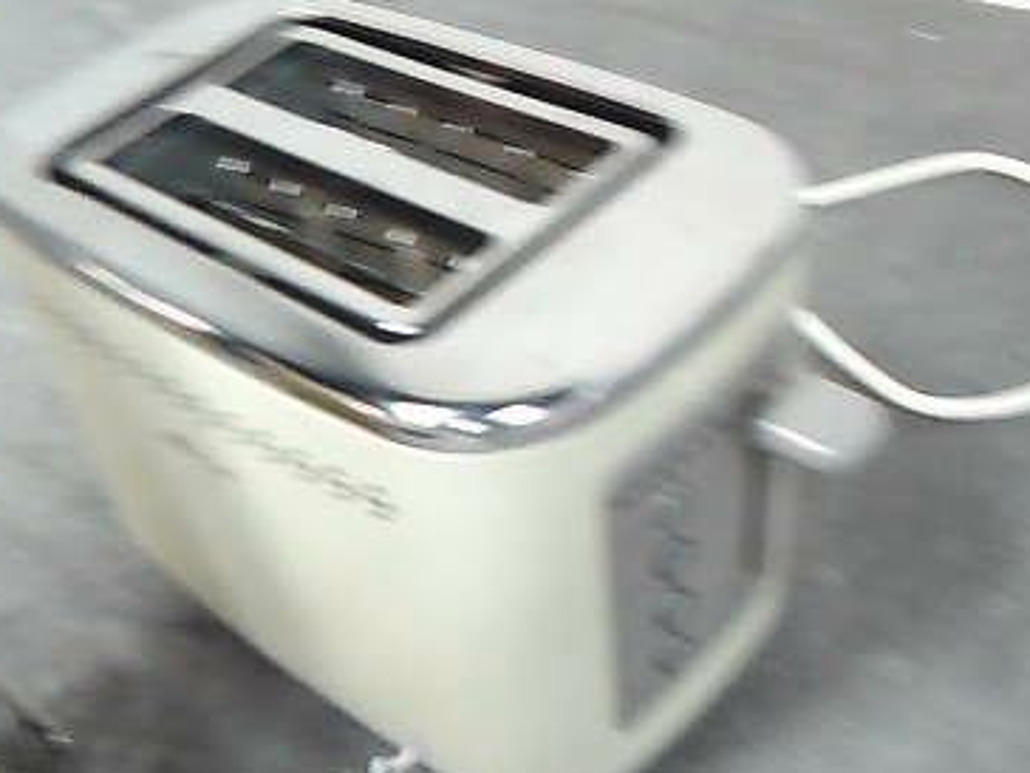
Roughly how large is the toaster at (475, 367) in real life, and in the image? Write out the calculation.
Real size ≈ 28.9 cm
Edge pixels: (55, 87), (787, 575)
Apparent size = √((787 - 55)² + (575 - 87)²) = 880 px
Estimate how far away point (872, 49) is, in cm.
70.6
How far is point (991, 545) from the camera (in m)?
0.467
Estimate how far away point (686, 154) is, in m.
0.344
